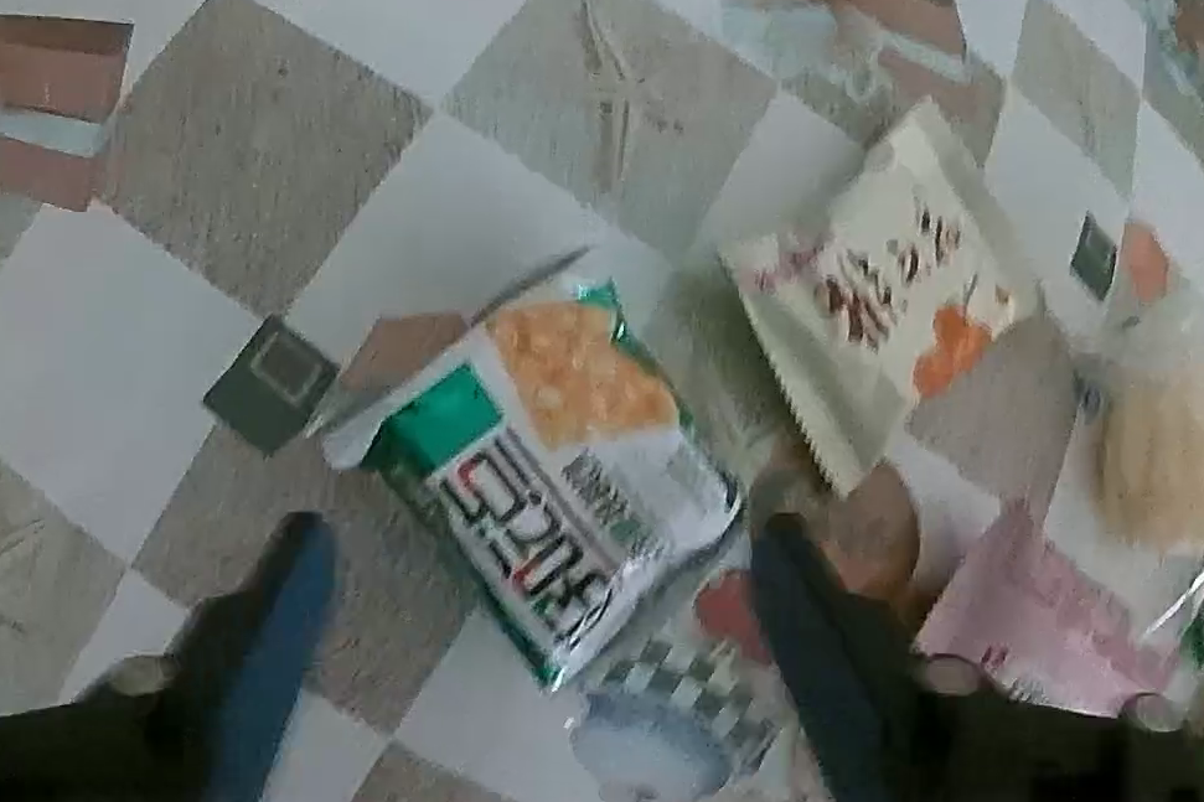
> Jaw opening for the green cracker packet at (543, 449)?
5.7 cm
> Can you measure the small pink packet at (1019, 611) to the green cracker packet at (543, 449)?
11.9 cm
